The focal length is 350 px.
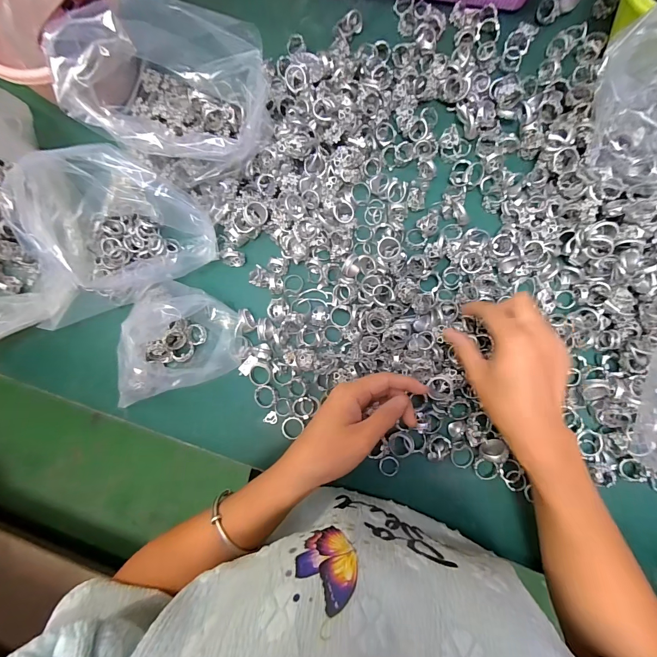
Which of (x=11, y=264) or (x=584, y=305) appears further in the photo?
(x=11, y=264)

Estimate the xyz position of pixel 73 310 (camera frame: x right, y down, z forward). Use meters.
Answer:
(-0.268, -0.017, 0.372)

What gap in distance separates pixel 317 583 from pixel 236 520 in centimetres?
11.6

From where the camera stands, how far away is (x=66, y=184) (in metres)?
0.357

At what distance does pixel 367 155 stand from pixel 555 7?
0.874 ft

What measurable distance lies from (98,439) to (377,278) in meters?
1.085

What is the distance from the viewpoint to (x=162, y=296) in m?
0.374

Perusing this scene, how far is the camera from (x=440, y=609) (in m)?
0.179

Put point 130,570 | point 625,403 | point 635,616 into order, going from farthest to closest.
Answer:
1. point 625,403
2. point 130,570
3. point 635,616

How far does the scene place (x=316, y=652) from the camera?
6.09 inches

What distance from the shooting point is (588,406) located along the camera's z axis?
1.123 ft

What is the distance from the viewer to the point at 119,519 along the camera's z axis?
1.015m

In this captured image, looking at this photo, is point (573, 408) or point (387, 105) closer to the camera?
point (573, 408)

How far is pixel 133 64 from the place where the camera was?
34.8 cm

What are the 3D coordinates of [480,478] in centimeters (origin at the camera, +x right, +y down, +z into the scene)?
(15.5, 15.3, 33.9)

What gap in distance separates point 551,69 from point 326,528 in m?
0.515

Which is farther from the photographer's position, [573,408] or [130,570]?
[573,408]

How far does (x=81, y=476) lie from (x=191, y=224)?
1.022 metres

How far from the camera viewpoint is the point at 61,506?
0.971 metres

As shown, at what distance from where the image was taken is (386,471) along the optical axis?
13.62 inches

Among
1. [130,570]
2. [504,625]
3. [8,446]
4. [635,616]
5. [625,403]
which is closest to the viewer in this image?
[504,625]

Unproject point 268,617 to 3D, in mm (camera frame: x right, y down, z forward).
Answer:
(-31, 148, 170)

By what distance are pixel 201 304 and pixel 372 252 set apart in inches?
7.27
